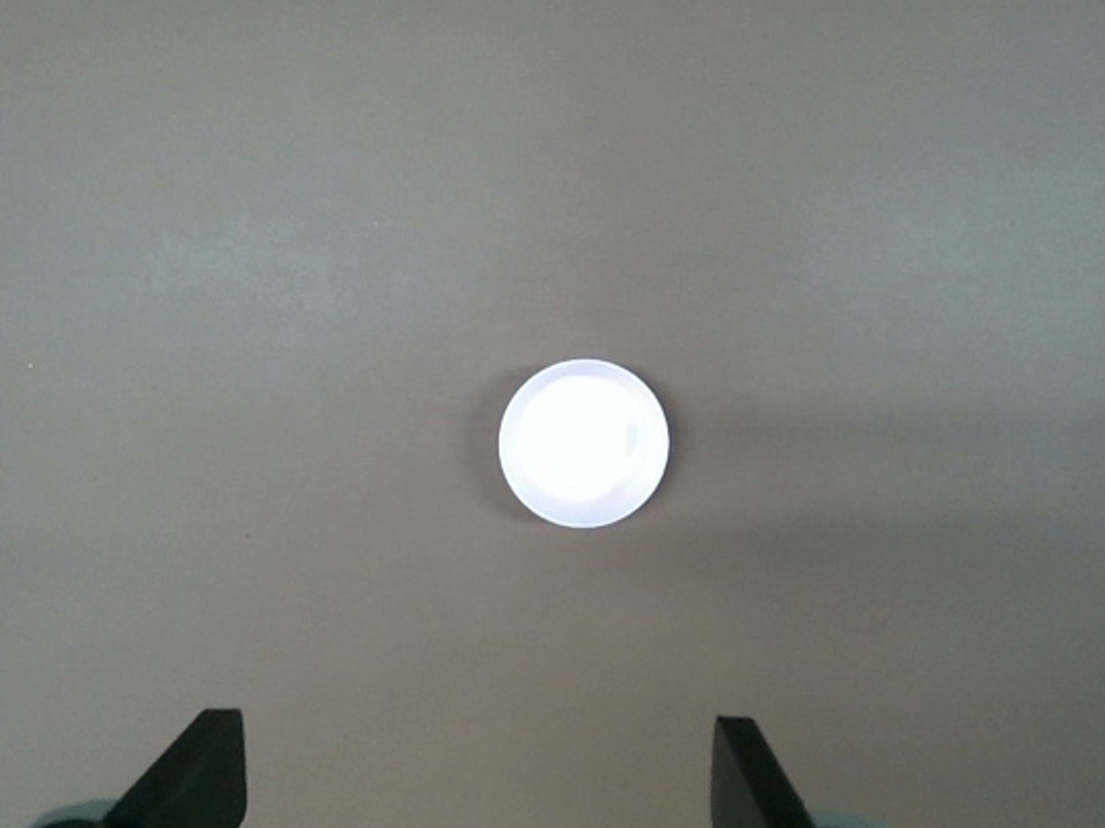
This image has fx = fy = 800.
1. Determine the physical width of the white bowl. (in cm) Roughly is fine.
It's about 13cm across.
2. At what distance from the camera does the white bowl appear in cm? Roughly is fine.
The depth is 60cm.
